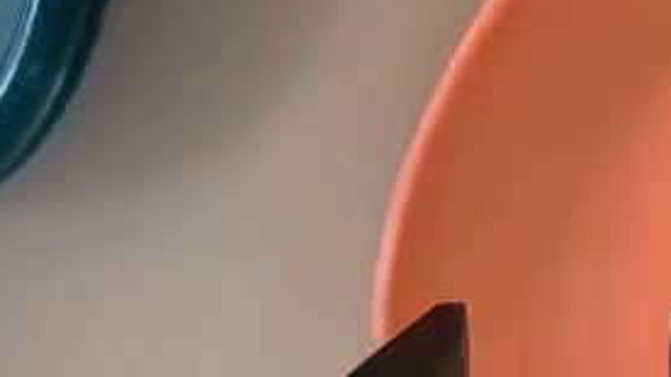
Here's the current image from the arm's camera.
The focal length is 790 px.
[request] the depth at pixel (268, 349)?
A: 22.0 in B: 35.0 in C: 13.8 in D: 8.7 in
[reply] D
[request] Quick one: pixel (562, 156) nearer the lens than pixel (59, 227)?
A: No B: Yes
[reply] B
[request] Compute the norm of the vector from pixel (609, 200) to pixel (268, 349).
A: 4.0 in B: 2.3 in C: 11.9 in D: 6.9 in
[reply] A
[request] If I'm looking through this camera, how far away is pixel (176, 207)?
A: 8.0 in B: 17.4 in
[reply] A
